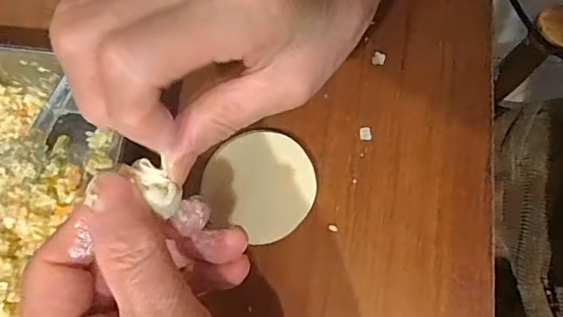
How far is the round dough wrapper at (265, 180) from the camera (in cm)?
27.2
